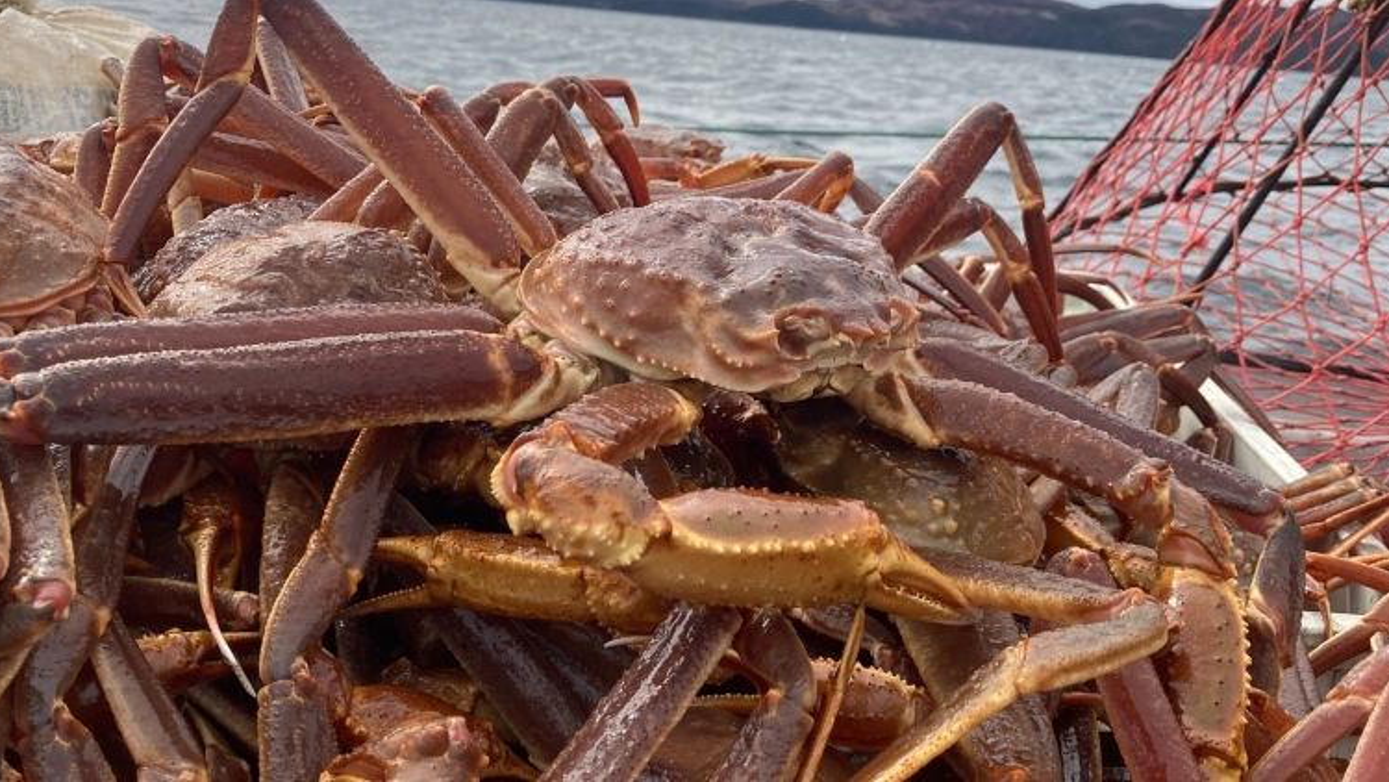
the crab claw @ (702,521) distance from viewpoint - 50.1 centimeters
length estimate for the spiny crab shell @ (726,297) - 11.1 centimeters
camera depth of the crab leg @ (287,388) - 54.5 centimeters
